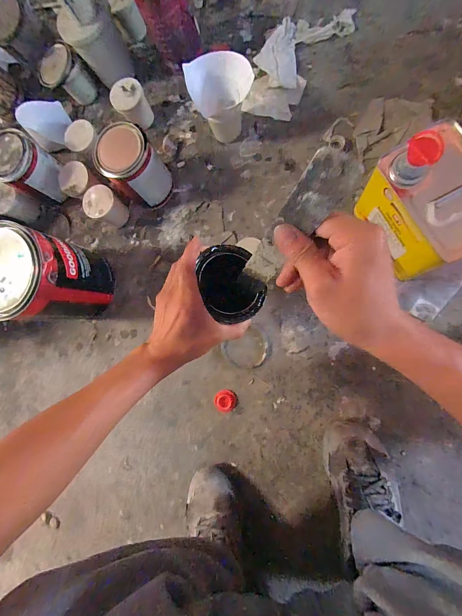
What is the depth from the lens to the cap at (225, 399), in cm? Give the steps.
Edge pixels: (213, 401), (238, 401)
True size across the line of sight ≈ 5.1 cm
Apparent size = 238 - 213 = 25 px
Focal length ≈ 270 px
Depth = focal length × true size / apparent size = 270 × 5.1 / 25 = 55.1 cm
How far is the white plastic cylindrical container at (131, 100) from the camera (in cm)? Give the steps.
Edge pixels: (123, 78), (145, 130)
True size across the line of sight ≈ 12.5 cm
Apparent size = √((145 - 123)² + (130 - 78)²) = 56 px
Depth = focal length × true size / apparent size = 270 × 12.5 / 56 = 60.3 cm
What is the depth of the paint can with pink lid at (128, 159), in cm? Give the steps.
Edge pixels: (101, 131), (169, 199)
True size across the line of sight ≈ 19.3 cm
Apparent size = √((169 - 101)² + (199 - 131)²) = 96 px
Depth = focal length × true size / apparent size = 270 × 19.3 / 96 = 54.3 cm
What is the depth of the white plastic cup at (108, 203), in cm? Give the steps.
Edge pixels: (82, 198), (129, 216)
True size across the line of sight ≈ 11.2 cm
Apparent size = √((129 - 82)² + (216 - 198)²) = 50 px
Depth = focal length × true size / apparent size = 270 × 11.2 / 50 = 60.5 cm
